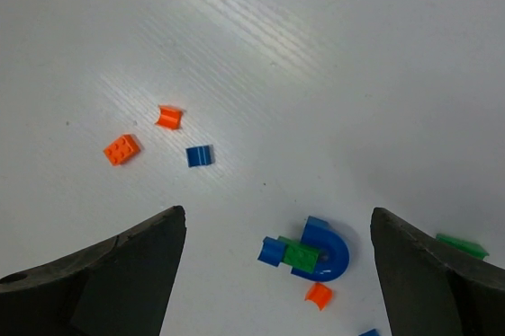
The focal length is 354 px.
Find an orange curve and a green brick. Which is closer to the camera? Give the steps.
Orange curve: at (170, 117), depth ≈ 27.8 cm
Green brick: at (302, 256), depth ≈ 25.2 cm
Comparison: 25.2 < 27.8
Closer: green brick
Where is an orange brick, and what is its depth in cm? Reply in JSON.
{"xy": [123, 149], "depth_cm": 28.7}
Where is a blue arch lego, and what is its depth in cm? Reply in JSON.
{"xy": [331, 251], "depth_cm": 26.5}
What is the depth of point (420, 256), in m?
0.09
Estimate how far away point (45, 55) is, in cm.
29.3
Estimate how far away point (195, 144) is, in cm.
28.3
